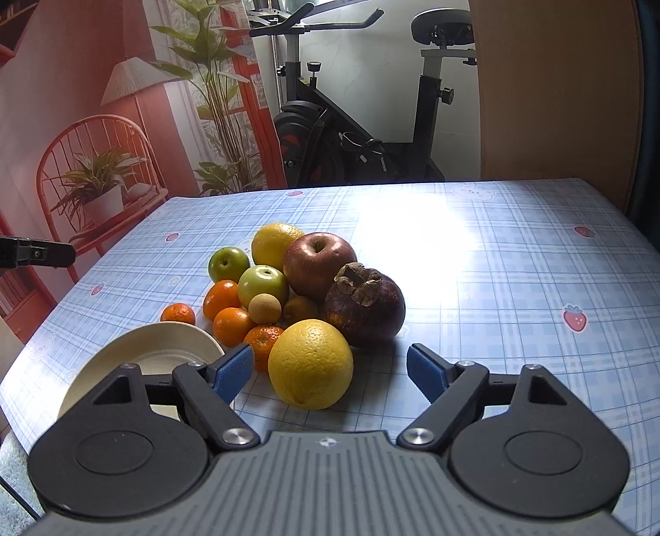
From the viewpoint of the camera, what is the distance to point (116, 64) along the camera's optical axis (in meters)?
0.608

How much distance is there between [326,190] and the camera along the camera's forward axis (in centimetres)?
49.7

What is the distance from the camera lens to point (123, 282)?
39.6cm

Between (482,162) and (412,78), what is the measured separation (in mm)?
770

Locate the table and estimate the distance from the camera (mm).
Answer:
(515, 268), 261 mm

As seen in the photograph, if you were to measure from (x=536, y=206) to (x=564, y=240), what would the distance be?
87 mm

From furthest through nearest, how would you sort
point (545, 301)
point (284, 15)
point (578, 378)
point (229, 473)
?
1. point (284, 15)
2. point (545, 301)
3. point (578, 378)
4. point (229, 473)

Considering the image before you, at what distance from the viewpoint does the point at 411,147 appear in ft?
3.056

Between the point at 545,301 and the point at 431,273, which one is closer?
the point at 545,301

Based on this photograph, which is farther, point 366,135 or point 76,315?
point 366,135

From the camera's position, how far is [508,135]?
44.8 cm

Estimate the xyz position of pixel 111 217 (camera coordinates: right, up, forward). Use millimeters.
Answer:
(-674, 169, 787)

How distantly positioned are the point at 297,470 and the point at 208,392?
38mm

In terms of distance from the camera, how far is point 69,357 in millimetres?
282

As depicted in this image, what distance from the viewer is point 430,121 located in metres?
0.834

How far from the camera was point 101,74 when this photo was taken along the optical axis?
58.8cm

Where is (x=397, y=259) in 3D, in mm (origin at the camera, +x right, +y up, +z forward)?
(73, 12, 313)

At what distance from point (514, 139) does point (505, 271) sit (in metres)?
0.347
